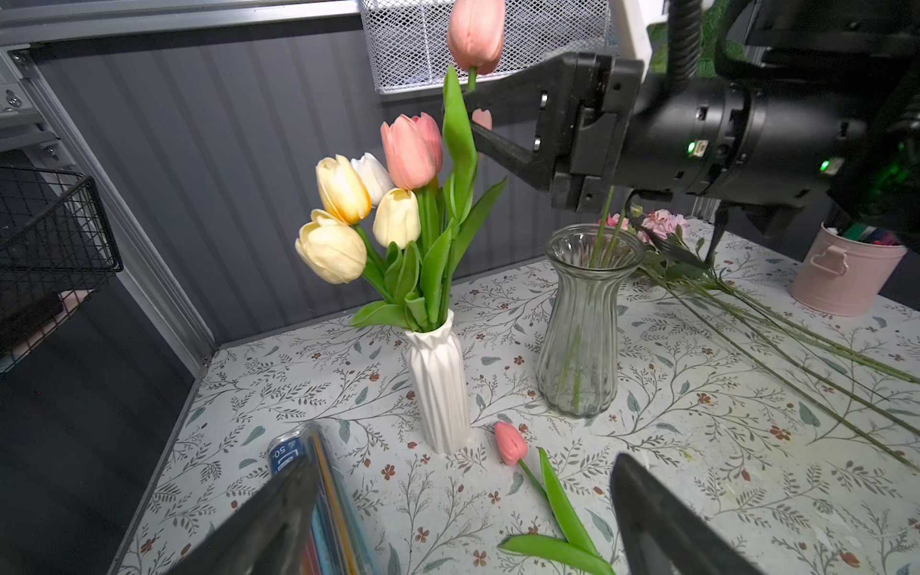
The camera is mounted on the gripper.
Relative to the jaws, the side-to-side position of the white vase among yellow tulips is 2.0 cm left.
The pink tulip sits 20.3 cm from the gripper's fingertips.
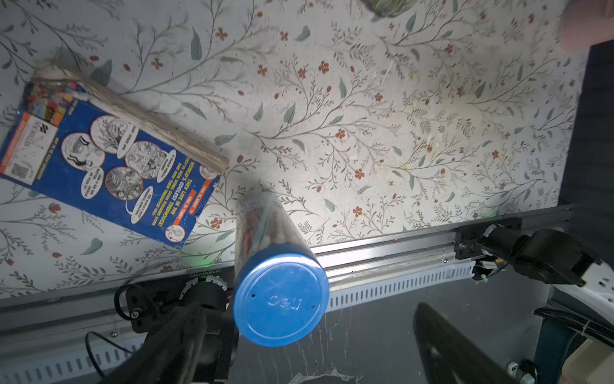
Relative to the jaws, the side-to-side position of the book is 22.3 cm left.
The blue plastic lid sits 4.9 cm from the gripper's fingertips.
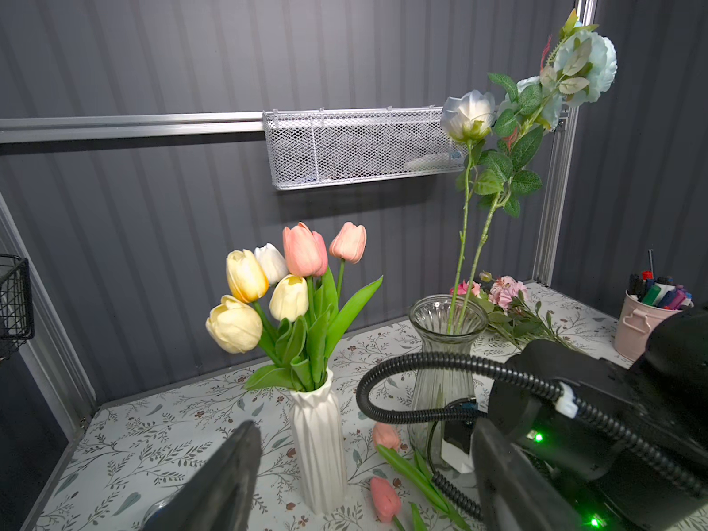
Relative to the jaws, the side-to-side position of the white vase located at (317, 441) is 5.1 cm left.
